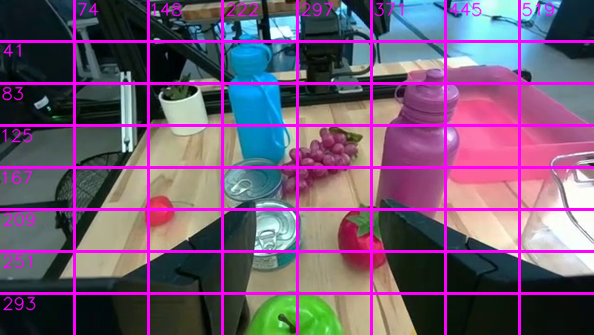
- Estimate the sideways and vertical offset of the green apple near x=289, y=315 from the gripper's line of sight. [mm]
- Left: 15 mm, then down: 138 mm
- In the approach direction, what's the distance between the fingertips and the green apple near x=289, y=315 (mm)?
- 84 mm
